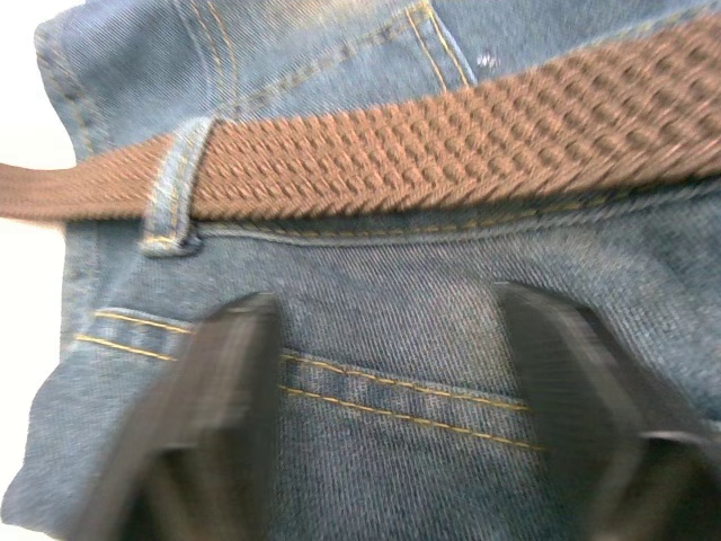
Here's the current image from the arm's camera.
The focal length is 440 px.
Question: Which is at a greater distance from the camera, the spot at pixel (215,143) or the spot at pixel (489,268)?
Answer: The spot at pixel (215,143)

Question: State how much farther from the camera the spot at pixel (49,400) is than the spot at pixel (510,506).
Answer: 0.025 m

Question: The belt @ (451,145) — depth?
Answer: 0.105 m

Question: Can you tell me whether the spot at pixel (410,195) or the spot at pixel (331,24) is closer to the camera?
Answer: The spot at pixel (410,195)

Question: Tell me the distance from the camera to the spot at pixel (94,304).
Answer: 0.147 m

